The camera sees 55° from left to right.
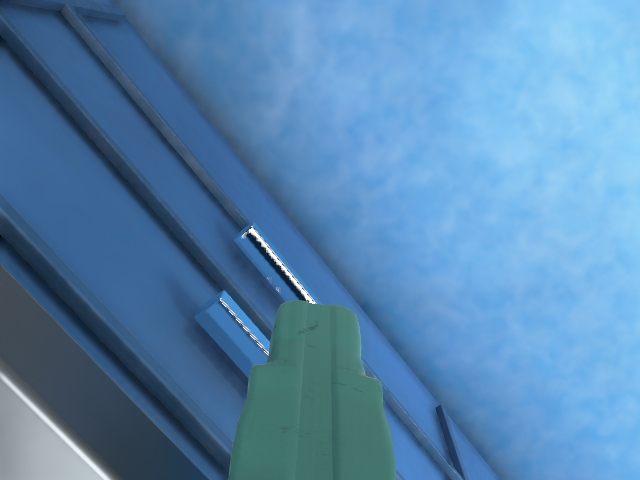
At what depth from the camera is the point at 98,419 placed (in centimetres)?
11.8

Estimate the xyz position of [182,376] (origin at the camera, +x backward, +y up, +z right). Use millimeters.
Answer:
(-418, -93, -94)

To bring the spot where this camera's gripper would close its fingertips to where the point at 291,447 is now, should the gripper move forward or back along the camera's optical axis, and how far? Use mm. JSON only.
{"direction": "back", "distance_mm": 65}

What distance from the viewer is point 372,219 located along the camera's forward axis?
1.009 metres

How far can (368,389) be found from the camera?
0.123 meters

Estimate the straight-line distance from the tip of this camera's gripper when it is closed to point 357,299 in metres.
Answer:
0.890

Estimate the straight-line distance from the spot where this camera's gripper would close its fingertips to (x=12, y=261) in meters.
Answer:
0.244

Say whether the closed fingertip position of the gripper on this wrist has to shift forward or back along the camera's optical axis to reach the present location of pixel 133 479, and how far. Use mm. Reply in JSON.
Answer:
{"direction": "back", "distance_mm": 50}

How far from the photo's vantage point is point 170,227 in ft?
1.790

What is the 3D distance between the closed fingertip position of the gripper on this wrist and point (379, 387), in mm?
44

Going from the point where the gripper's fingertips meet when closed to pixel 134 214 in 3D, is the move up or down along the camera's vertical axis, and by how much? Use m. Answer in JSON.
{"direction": "up", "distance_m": 0.046}

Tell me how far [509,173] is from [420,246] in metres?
0.185

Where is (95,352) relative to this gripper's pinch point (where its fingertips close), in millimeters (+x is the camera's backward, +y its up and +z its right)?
(-187, -40, -129)

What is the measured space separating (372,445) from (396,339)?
0.985 m

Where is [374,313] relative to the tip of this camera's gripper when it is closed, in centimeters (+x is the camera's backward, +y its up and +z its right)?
(-89.1, -10.3, 9.6)

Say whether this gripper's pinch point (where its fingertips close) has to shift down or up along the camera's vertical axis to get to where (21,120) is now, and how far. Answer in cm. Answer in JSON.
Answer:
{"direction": "up", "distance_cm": 11.3}

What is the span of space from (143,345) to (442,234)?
0.697 m

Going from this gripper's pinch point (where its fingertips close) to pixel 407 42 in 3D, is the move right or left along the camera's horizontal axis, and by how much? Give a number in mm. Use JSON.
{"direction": "right", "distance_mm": 135}

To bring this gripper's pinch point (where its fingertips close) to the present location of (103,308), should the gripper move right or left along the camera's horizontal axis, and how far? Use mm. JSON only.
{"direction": "left", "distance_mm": 126}

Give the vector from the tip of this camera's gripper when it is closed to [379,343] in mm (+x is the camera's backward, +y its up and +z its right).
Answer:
(-835, -145, 99)
